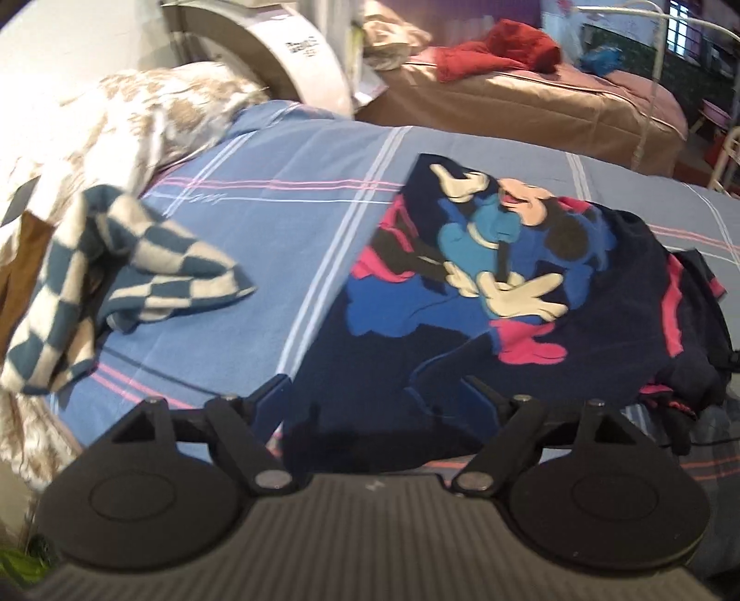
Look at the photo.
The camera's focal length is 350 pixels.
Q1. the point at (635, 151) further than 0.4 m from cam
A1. Yes.

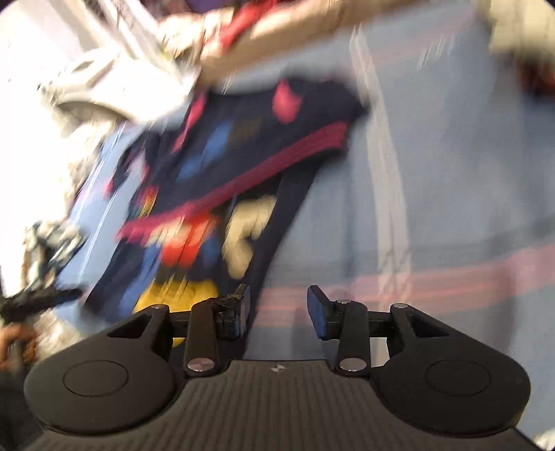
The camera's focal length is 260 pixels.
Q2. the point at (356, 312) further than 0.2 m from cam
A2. No.

